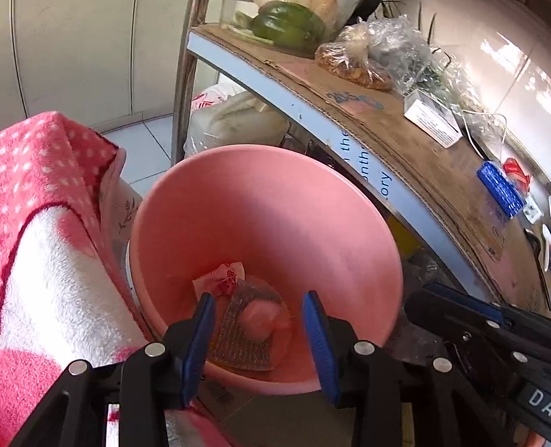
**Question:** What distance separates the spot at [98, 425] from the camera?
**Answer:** 4.8 cm

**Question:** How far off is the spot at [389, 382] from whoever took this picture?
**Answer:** 6.0 cm

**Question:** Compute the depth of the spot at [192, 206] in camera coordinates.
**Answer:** 25.2 cm

